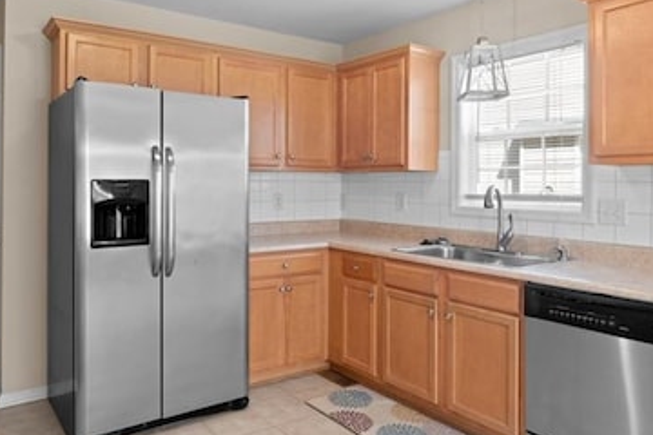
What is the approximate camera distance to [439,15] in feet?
12.2

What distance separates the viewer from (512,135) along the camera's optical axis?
3.45m

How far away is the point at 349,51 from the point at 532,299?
2.80 m

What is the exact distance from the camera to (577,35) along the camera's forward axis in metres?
3.01

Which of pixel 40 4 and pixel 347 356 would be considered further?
pixel 347 356

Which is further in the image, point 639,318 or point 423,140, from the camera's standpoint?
point 423,140

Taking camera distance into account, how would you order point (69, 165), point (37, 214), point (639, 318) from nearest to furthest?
point (639, 318) < point (69, 165) < point (37, 214)

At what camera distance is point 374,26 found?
13.3 ft

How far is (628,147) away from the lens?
8.27ft

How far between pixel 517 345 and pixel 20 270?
2.78m

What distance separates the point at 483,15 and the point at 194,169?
2082mm

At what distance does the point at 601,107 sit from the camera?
102 inches

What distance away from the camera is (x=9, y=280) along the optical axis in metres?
3.14

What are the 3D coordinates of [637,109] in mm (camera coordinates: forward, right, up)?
(2478, 1380, 490)

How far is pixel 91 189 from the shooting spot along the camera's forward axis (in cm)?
262

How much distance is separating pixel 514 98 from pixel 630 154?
1.03 metres

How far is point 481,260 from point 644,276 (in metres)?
1.03

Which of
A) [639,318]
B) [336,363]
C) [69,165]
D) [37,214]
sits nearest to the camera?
[639,318]

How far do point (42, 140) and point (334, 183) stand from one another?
231 cm

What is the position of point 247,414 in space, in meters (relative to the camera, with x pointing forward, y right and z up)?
(3.17, -0.46, -1.11)

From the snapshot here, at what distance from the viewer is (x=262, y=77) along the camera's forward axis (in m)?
3.83

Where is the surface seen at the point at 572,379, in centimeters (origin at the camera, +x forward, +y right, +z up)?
(246, 104, -68)

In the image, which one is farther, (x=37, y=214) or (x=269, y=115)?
(x=269, y=115)
